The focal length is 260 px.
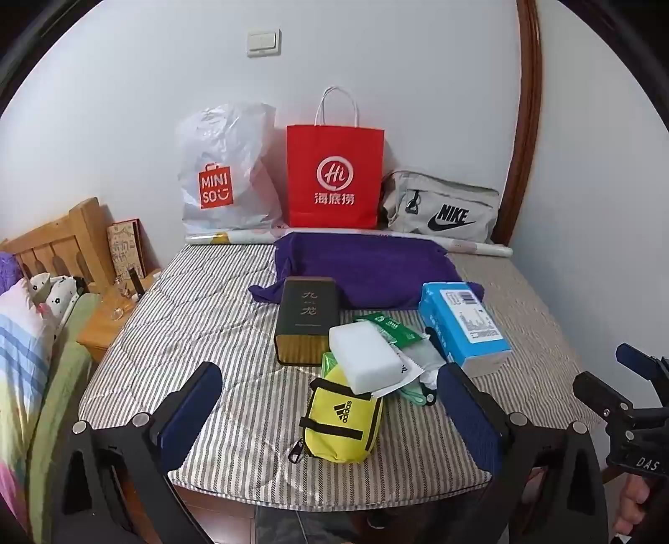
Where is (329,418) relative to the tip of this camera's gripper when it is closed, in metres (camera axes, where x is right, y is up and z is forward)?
(-0.001, -0.100, 0.116)

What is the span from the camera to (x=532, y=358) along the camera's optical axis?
0.338m

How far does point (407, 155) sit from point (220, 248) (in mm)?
565

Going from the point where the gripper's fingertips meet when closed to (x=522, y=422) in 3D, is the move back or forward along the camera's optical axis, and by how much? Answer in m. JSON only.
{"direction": "back", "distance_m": 0.073}

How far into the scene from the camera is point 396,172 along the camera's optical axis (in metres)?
0.595

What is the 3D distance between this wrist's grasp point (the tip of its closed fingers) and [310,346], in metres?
0.180

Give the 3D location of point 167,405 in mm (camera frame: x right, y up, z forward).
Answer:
(-54, -38, 66)

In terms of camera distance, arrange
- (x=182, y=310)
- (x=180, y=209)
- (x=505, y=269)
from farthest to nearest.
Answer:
1. (x=180, y=209)
2. (x=505, y=269)
3. (x=182, y=310)

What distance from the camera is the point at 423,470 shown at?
219 millimetres

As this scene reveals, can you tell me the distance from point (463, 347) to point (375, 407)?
13.7 centimetres

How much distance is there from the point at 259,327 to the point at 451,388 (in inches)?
13.15

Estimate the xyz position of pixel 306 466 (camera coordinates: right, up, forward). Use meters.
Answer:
(-0.025, -0.185, 0.224)

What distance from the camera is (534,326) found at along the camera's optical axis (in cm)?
40.5

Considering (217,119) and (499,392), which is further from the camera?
(217,119)

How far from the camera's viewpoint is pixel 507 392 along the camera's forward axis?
293 millimetres

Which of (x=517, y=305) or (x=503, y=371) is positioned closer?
(x=503, y=371)

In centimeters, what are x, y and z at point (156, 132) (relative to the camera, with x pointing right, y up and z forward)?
(-51.8, 46.9, 52.5)

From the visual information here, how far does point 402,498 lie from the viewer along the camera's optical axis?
196 mm

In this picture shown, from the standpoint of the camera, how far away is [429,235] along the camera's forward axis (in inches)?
24.26

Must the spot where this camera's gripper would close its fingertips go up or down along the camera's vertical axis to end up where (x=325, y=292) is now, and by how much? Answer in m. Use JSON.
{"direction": "up", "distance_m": 0.031}

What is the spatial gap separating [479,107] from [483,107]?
0.061ft

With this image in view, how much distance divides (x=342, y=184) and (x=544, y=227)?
0.631m

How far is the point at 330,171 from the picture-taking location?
1.841 feet

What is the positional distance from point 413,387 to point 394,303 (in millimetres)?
163

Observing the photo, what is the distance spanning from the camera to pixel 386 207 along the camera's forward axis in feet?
2.084

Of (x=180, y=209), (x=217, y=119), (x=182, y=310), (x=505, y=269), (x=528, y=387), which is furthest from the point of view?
(x=180, y=209)
